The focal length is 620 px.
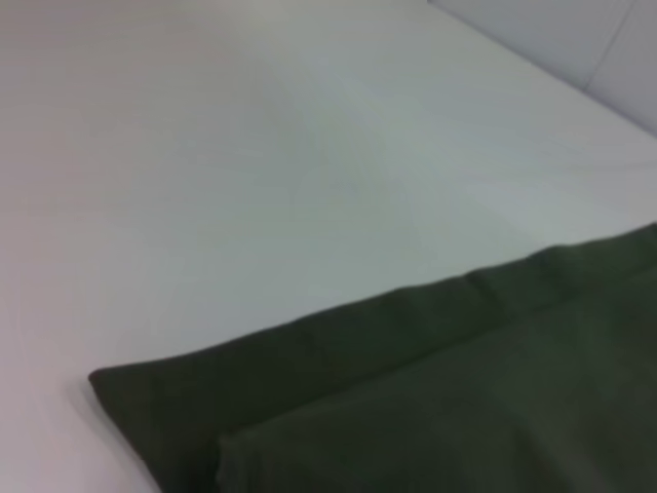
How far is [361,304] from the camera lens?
0.362m

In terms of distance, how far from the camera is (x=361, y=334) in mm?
340

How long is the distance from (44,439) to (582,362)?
0.975 ft

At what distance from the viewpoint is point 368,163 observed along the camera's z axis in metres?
0.524

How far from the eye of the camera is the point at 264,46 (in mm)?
691

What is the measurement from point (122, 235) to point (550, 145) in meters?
0.525

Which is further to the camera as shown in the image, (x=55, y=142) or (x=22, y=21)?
(x=22, y=21)

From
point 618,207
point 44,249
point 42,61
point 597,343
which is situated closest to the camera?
point 44,249

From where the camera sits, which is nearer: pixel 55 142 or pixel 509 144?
pixel 55 142

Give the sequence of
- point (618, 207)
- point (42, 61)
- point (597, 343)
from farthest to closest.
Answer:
point (618, 207), point (42, 61), point (597, 343)

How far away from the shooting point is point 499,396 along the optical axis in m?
0.330

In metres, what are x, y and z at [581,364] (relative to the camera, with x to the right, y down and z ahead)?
(0.156, 0.068, 0.377)

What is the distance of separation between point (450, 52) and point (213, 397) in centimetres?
77.2

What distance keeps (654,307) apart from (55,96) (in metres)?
0.461

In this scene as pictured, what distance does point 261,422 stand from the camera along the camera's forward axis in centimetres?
27.2

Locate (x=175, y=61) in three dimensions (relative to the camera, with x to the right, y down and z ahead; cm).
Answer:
(-13.5, -17.5, 58.1)

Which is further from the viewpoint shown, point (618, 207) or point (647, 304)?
point (618, 207)

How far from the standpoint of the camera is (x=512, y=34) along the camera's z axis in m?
1.038

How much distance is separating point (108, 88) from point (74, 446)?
331 millimetres

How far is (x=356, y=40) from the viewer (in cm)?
82.2

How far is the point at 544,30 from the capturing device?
994 mm

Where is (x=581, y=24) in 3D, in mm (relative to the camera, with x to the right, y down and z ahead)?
(390, -340, 946)

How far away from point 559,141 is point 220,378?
0.579m
